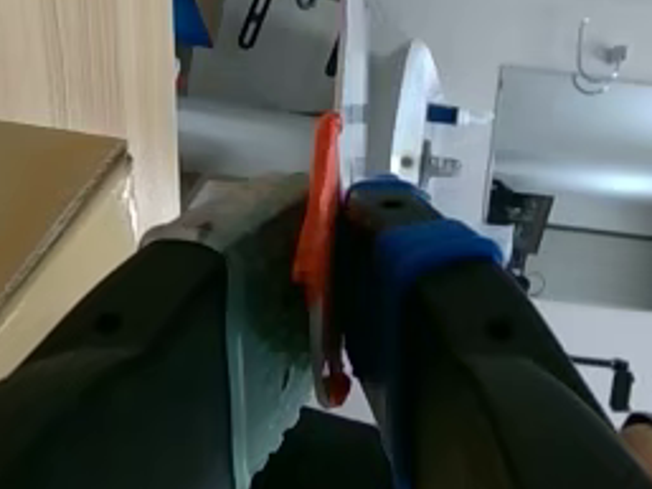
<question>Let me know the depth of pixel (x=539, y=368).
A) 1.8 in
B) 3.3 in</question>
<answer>B</answer>
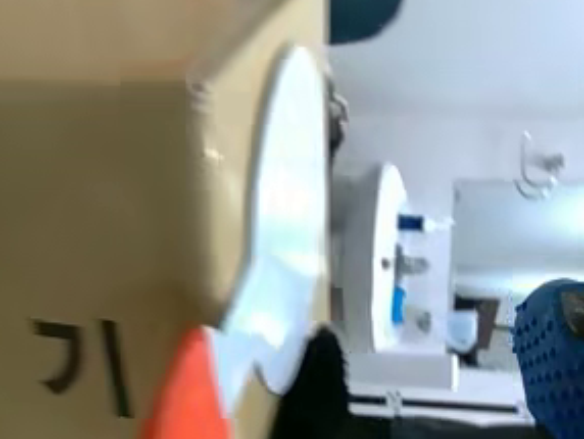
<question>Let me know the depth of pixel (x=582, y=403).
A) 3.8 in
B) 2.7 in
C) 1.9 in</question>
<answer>A</answer>
